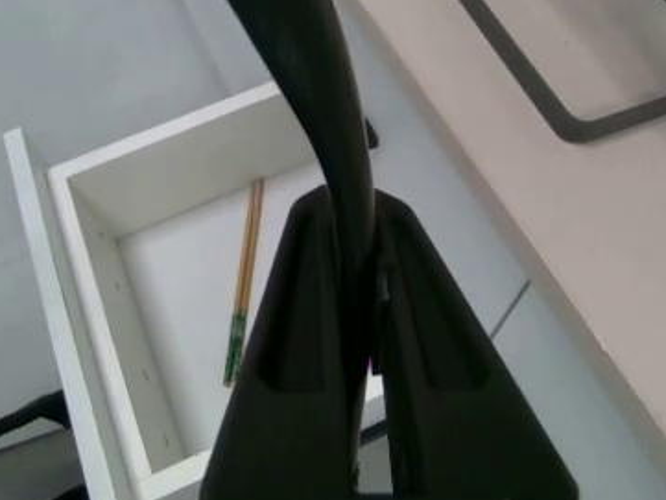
So how far away from us is the spot at 150,438 in this picture? A rough figure will do. Don't use digits.
=> forty-eight centimetres
Quick one: depth of the spot at 61,8? A rough figure will do. Don't use digits.
=> one hundred thirty-five centimetres
Depth to the spot at 95,91, please. A rough figure will do. Don't use digits.
=> one hundred twenty-five centimetres
Looking at this photo, is the spot at 642,342 or the spot at 83,238 farther from where the picture was taken?
=> the spot at 83,238
depth from camera for the spot at 556,224
A rough figure will do. Don't use digits.
=> twenty-one centimetres
Depth to the spot at 122,37, please. A rough figure will do. Don't use digits.
=> one hundred twenty-eight centimetres
dist the spot at 150,438 to the spot at 61,8? A rough figure will do. Don't use digits.
=> one hundred twenty-two centimetres
